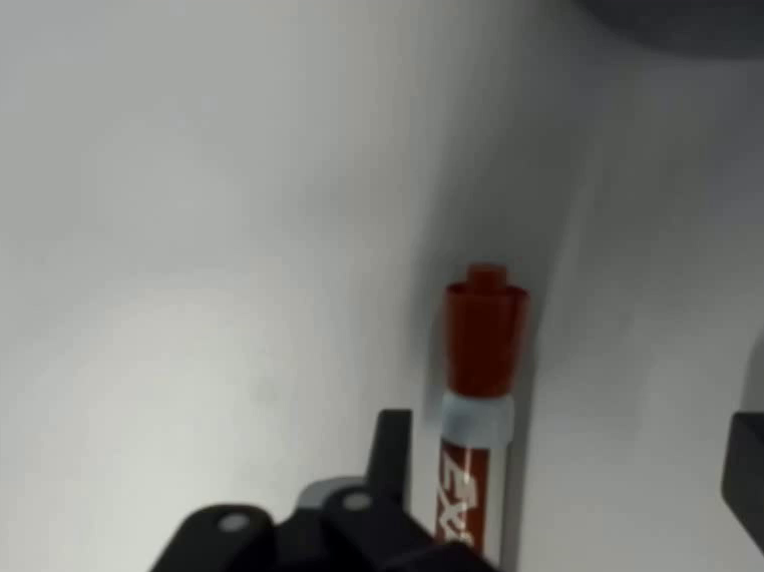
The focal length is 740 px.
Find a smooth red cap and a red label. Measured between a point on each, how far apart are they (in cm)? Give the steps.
Smooth red cap: pixel (486, 304), depth: about 16.0 cm
Red label: pixel (463, 462), depth: about 17.5 cm
Gap in the image plane: about 3.7 cm
Depth gap = 17.5 - 16.0 = 1.5 cm
Straight-line distance = sqrt(gap in the image plane^2 + depth gap^2) = sqrt(3.7^2 + 1.5^2) = 4.0 cm
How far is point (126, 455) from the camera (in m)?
0.191
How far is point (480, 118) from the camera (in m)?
0.162
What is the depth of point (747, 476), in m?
0.152
